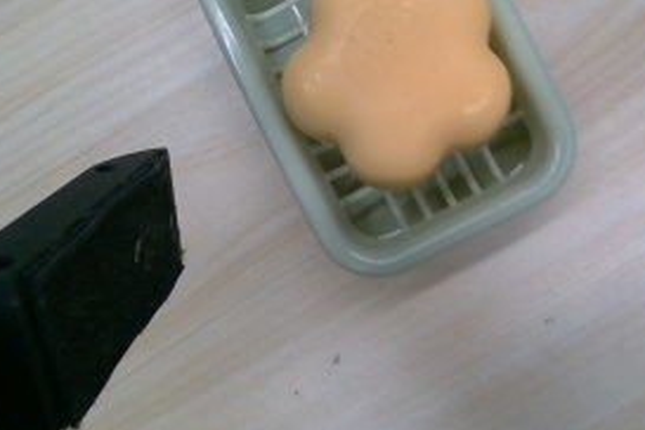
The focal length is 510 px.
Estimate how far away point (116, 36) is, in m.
0.191
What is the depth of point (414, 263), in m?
0.157
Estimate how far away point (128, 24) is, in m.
0.191
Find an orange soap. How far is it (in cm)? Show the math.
Pixel: (400, 72)
Endpoints: (282, 76), (509, 76)
Apparent span = 509 - 282 = 227 px
Actual span ~ 6.4 cm
Depth = focal length * actual span / apparent span = 510 * 6.4 / 227 = 14.4 cm
